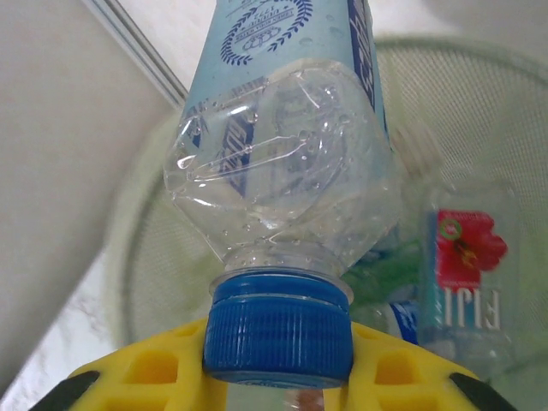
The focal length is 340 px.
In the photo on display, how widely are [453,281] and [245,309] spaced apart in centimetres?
19.1

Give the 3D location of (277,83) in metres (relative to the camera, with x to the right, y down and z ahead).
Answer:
(0.001, -0.031, 0.085)

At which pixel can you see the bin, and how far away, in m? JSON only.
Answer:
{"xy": [145, 256], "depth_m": 0.227}

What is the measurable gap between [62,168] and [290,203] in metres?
0.693

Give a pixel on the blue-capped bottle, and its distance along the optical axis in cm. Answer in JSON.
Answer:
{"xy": [282, 154], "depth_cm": 7.9}

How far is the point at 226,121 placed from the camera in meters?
0.086

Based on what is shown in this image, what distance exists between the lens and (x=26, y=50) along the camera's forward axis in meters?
0.552

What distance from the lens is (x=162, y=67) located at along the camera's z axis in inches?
28.90

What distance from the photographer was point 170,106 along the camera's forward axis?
81.3 cm

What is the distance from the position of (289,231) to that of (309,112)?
30 millimetres

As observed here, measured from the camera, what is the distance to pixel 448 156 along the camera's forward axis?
0.807 ft

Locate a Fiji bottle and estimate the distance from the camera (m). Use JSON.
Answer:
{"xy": [467, 274], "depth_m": 0.209}

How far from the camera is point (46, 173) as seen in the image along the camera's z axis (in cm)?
61.3

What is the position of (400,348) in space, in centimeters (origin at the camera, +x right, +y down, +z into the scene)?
(2.7, 3.0, 7.2)

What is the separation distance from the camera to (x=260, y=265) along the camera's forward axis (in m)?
0.070

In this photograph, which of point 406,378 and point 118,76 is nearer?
point 406,378

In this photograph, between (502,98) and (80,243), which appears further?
(80,243)

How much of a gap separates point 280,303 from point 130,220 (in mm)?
191

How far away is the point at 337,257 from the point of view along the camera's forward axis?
7.8cm

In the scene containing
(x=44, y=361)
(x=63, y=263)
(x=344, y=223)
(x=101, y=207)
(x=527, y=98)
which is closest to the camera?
(x=344, y=223)
